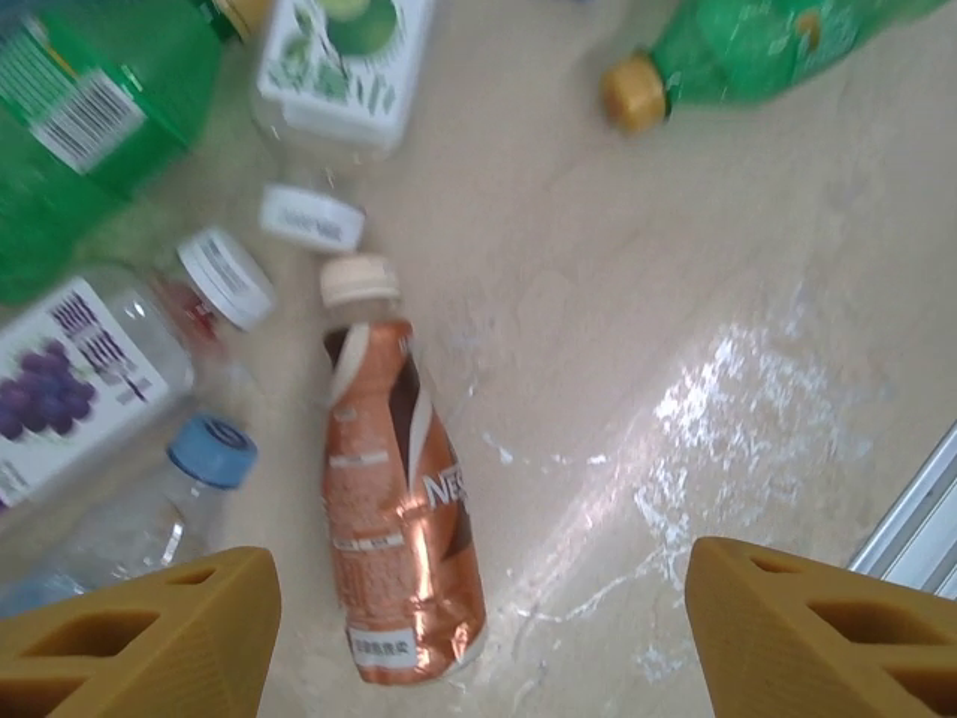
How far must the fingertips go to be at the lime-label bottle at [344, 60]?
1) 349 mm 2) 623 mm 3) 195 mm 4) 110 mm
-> 3) 195 mm
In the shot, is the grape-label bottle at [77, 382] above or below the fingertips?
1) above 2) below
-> 1) above
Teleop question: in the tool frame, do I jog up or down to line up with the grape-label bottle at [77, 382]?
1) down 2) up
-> 1) down
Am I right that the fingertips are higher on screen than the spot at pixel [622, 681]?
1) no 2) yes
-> 2) yes
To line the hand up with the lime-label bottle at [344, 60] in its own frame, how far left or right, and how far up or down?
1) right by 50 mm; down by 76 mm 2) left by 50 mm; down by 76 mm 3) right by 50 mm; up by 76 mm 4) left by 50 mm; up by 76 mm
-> 4) left by 50 mm; up by 76 mm
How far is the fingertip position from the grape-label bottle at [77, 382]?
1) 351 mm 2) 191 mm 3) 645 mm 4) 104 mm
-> 2) 191 mm
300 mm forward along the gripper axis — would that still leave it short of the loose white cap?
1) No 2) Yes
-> 1) No
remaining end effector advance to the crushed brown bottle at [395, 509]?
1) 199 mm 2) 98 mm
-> 2) 98 mm
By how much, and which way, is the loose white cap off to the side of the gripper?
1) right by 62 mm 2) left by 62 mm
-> 2) left by 62 mm
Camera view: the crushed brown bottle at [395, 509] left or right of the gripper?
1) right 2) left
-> 2) left
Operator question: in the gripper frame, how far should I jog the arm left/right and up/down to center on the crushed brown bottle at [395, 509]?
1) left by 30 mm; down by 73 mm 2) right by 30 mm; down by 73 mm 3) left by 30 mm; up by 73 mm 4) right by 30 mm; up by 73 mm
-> 1) left by 30 mm; down by 73 mm
